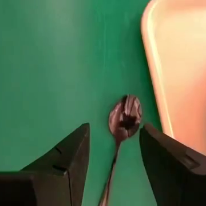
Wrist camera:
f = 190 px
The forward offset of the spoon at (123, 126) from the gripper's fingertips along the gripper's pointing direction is 3.9 inches.
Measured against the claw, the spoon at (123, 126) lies right.
